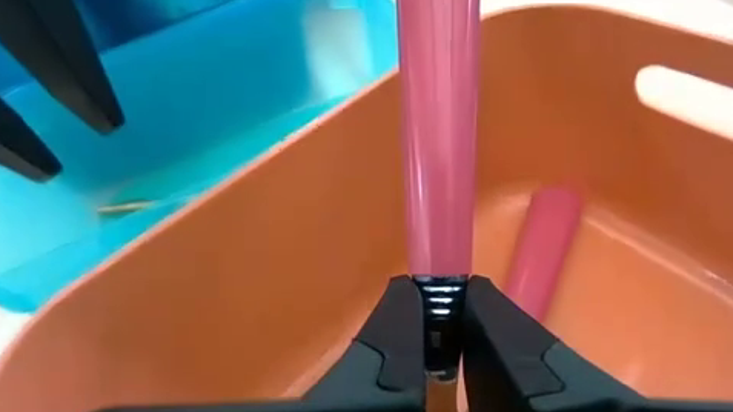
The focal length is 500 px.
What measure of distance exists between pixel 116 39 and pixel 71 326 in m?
0.305

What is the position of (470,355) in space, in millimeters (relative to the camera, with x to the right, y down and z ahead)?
(18, 25, 82)

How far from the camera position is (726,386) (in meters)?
0.146

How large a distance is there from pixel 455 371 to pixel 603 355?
9.4 cm

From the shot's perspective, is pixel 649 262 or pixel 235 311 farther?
pixel 649 262

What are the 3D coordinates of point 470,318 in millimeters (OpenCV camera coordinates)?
(18, 19, 84)

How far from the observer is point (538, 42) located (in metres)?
0.176

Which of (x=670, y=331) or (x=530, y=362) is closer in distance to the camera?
(x=530, y=362)

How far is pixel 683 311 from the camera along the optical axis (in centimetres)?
16.5

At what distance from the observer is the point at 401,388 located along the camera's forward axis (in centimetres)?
6.1

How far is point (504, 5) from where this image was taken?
339 millimetres

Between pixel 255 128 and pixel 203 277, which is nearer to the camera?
pixel 203 277

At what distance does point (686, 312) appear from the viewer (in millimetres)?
164

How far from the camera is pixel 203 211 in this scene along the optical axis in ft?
0.446

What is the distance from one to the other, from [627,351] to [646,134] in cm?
7.4

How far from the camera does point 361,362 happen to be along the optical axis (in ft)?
0.226

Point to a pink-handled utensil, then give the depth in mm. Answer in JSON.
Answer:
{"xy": [437, 108], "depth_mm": 88}

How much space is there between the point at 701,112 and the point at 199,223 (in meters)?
0.231
